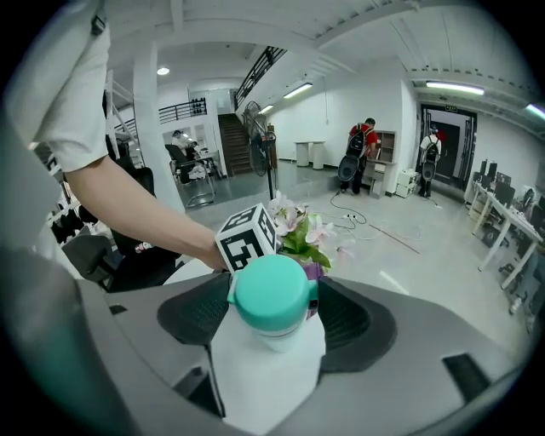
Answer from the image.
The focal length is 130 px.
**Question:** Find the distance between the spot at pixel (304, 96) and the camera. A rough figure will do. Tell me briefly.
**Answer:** The camera is 11 ft from the spot at pixel (304, 96).

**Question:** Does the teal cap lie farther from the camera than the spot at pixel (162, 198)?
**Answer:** no

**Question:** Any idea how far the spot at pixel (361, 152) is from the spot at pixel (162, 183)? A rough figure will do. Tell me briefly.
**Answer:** Best guess: 11 ft.

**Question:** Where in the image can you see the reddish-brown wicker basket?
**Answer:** I don't see the reddish-brown wicker basket anywhere in the frame.

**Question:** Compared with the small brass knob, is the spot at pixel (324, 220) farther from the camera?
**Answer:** I don't see the small brass knob anywhere in the frame.

